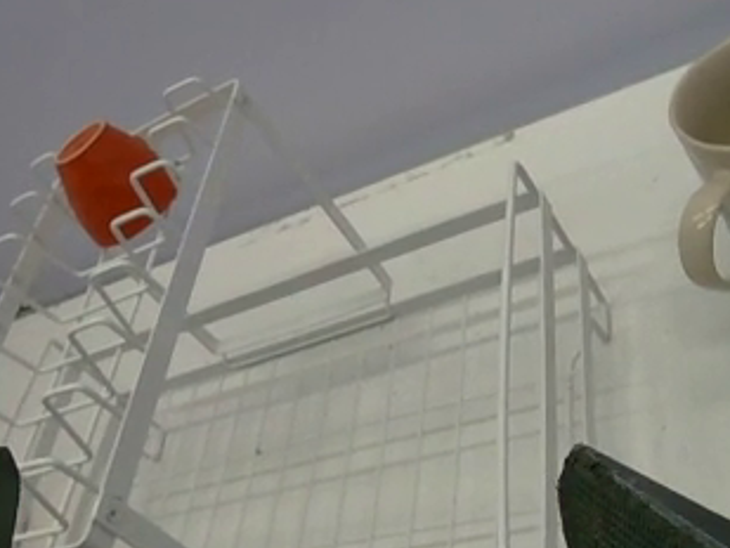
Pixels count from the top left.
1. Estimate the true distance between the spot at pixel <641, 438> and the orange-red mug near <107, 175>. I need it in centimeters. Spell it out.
thirty-four centimetres
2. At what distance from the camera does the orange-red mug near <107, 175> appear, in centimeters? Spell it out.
fifty-two centimetres
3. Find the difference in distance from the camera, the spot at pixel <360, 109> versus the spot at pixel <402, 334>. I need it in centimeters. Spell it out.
fifteen centimetres
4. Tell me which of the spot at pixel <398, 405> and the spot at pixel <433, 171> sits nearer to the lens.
the spot at pixel <398, 405>
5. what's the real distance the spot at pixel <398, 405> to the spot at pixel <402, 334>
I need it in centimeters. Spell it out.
seven centimetres
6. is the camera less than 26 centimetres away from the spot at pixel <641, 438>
no
